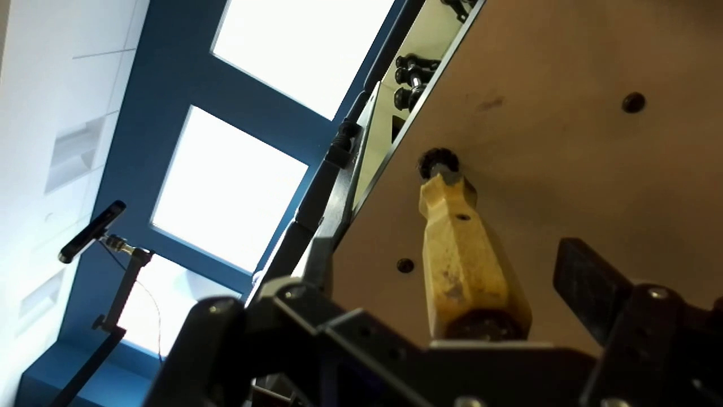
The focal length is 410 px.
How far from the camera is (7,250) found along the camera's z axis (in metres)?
3.600

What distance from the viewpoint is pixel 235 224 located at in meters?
4.738

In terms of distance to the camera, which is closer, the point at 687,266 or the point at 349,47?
the point at 687,266

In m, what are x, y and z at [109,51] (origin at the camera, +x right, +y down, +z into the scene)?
(-2.215, -1.337, 3.611)

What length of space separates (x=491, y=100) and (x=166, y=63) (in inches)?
175.01

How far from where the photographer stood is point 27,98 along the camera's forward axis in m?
2.987

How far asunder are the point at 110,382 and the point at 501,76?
668.8 centimetres

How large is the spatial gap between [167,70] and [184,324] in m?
4.580

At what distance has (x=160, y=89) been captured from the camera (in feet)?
13.527

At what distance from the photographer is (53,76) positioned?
3.127 m

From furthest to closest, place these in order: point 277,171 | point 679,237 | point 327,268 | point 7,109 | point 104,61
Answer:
point 277,171
point 104,61
point 7,109
point 679,237
point 327,268

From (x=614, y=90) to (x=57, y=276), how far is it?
5.808 m

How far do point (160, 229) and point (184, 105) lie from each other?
150.7 cm

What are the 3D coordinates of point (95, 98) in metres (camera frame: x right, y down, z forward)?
(-2.435, -0.967, 3.760)

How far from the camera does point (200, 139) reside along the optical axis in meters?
4.347

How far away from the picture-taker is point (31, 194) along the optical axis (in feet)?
11.639

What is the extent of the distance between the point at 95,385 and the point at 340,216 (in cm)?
648.8

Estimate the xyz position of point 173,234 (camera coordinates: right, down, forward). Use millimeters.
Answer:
(-2210, 343, 4805)

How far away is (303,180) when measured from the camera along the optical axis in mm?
4487

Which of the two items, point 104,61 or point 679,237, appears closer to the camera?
point 679,237

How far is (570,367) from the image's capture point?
8.9 centimetres

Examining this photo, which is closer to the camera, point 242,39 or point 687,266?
point 687,266

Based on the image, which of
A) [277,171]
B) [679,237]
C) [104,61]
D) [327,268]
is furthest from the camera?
[277,171]
